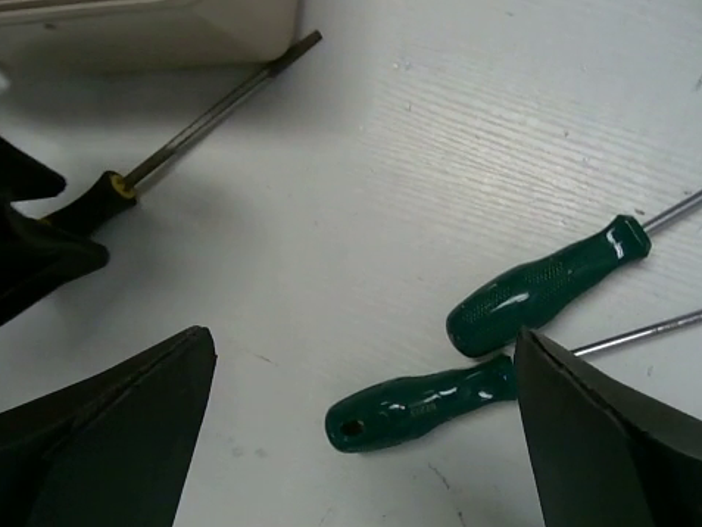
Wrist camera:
**Question:** Please tell me the depth of the spot at pixel column 596, row 61 as seen from the camera. Report lengths in inches. Answer in a sentence.
**Answer:** The camera sees the spot at pixel column 596, row 61 at a depth of 10.7 inches.

**Question:** In this image, which is closer: the spot at pixel column 231, row 402 or the spot at pixel column 551, row 193? Answer in a sentence.
**Answer:** Between the spot at pixel column 231, row 402 and the spot at pixel column 551, row 193, the lens is nearest to the spot at pixel column 551, row 193.

**Question:** what is distance of the spot at pixel column 645, row 374 to the camera
Report lengths in inches. Answer in a sentence.
**Answer:** Relative to the camera, the spot at pixel column 645, row 374 sits at a depth of 10.1 inches.

**Question:** Depth reading at the spot at pixel column 562, row 399? Report lengths in inches. Answer in a sentence.
**Answer:** From the lens, the spot at pixel column 562, row 399 is about 4.2 inches away.

**Question:** Work out how far the spot at pixel column 534, row 2 is from the camera's viewpoint. Report lengths in inches. Answer in a sentence.
**Answer:** The camera sees the spot at pixel column 534, row 2 at a depth of 11.2 inches.

**Question:** Compute the depth of the spot at pixel column 311, row 473 in camera coordinates. Report lengths in inches. Answer in a sentence.
**Answer:** The estimated depth of the spot at pixel column 311, row 473 from the camera is 12.3 inches.

**Question:** How far from the spot at pixel column 596, row 61 is the spot at pixel column 311, row 473? Report lengths in inches. Answer in a sentence.
**Answer:** Measured in 3D, the distance from the spot at pixel column 311, row 473 to the spot at pixel column 596, row 61 is 10.2 inches.

**Question:** Determine the distance from the spot at pixel column 645, row 374 to the spot at pixel column 231, row 402. Report lengths in inches. Answer in a sentence.
**Answer:** Going straight from the spot at pixel column 645, row 374 to the spot at pixel column 231, row 402 covers 8.7 inches.

